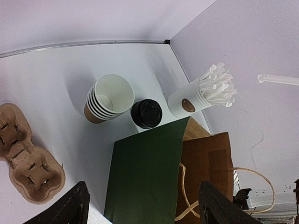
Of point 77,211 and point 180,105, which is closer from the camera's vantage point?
point 77,211

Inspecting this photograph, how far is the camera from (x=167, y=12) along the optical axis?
20.52 inches

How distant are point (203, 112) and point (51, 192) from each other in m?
0.694

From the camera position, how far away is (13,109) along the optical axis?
0.815 ft

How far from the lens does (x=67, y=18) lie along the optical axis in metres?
0.356

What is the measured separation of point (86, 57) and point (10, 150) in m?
0.346

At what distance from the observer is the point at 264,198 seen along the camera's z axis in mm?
384

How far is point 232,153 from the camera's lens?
668 millimetres

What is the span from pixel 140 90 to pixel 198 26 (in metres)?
0.415

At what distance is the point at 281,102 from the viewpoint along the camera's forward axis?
0.453m

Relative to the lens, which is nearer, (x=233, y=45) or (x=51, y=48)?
(x=51, y=48)

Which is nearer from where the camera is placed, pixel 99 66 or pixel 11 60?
pixel 11 60

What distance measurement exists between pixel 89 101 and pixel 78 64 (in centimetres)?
18.8

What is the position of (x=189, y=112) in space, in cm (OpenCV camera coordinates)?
(15.4, 1.2, 54.0)

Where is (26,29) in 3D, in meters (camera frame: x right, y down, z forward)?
(-0.319, -0.213, 0.307)

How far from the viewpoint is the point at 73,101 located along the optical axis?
397 mm

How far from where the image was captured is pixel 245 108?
1.900 feet
